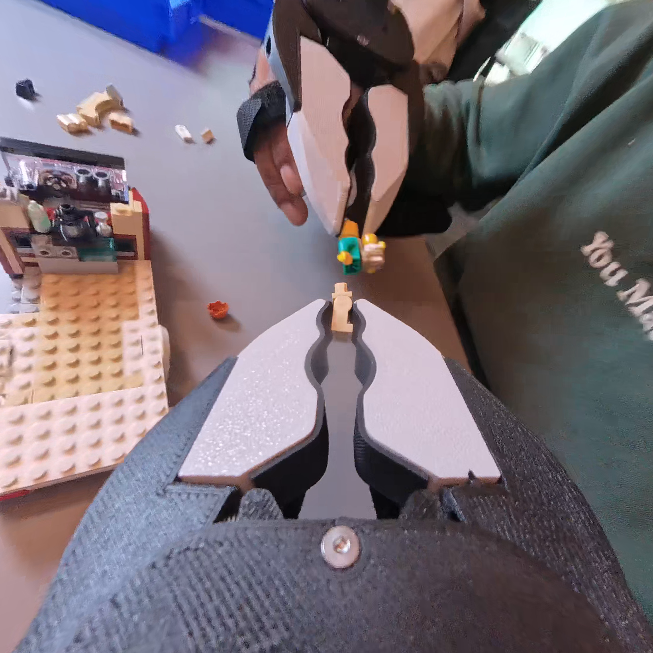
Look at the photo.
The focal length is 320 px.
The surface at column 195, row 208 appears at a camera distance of 26.6 centimeters.
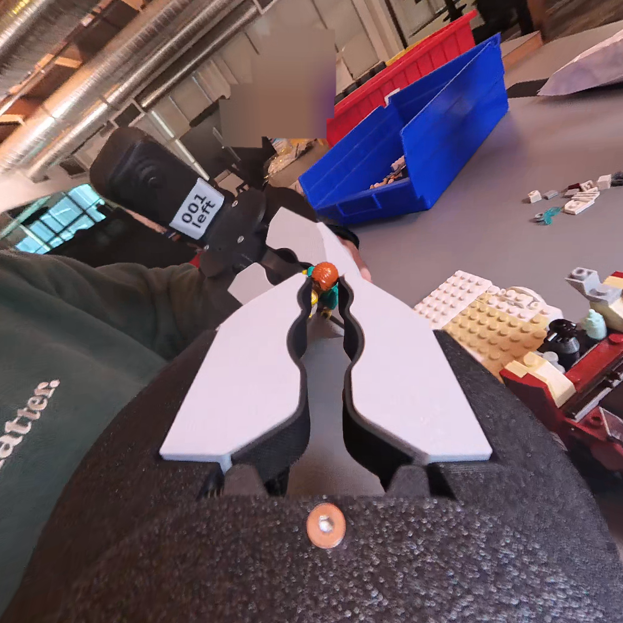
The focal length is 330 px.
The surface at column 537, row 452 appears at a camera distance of 6.3 centimeters.
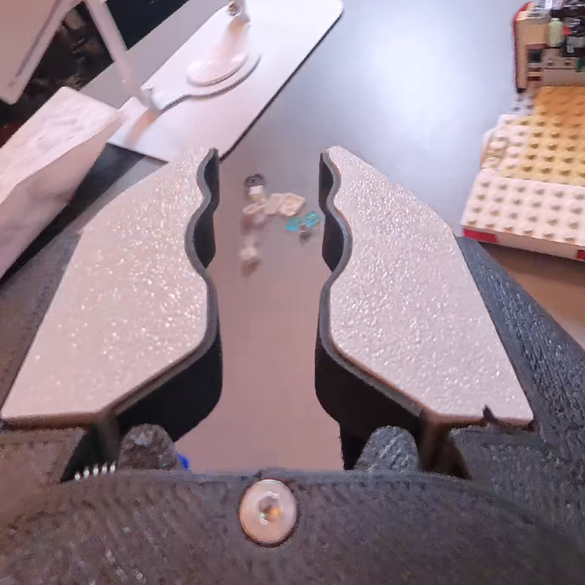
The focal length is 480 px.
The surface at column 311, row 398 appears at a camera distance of 24.6 centimeters.
